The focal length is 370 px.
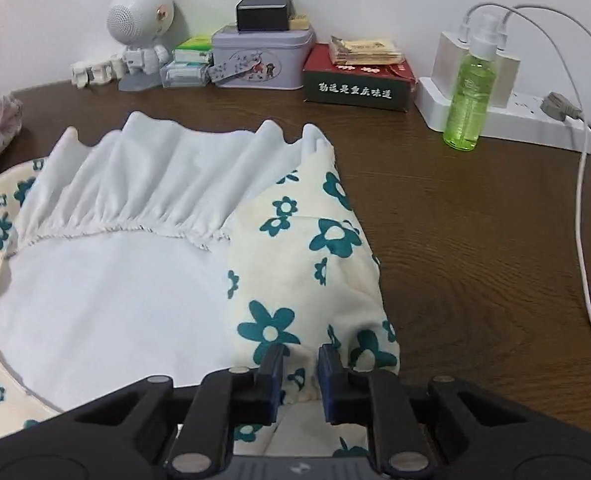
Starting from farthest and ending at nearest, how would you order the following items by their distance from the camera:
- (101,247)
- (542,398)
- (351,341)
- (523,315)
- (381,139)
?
(381,139)
(101,247)
(523,315)
(542,398)
(351,341)

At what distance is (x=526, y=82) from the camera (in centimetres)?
34.4

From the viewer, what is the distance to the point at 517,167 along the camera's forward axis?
0.285 metres

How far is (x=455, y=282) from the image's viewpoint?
0.203 meters

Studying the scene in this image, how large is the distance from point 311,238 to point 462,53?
0.235 metres

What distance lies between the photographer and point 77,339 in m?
0.172

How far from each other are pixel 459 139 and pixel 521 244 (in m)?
0.115

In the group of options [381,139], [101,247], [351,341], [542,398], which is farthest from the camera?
[381,139]

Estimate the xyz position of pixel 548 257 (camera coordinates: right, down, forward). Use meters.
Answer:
(0.174, 0.009, 0.216)

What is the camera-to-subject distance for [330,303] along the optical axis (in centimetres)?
13.4

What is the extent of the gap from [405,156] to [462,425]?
0.256 meters

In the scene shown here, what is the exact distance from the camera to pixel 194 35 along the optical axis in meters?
0.405

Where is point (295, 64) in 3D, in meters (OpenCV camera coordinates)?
(-0.001, -0.179, 0.351)

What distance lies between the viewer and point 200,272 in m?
0.197

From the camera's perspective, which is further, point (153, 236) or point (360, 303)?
point (153, 236)

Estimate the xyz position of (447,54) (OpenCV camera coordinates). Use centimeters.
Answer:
(13.3, -16.8, 28.5)

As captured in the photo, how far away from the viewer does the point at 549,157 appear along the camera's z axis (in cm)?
30.0

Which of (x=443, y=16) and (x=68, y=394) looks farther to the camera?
(x=443, y=16)

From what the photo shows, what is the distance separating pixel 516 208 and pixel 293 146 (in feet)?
0.578

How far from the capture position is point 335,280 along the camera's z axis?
0.137 meters

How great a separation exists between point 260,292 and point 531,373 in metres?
0.149

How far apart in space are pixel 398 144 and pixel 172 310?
22.1cm
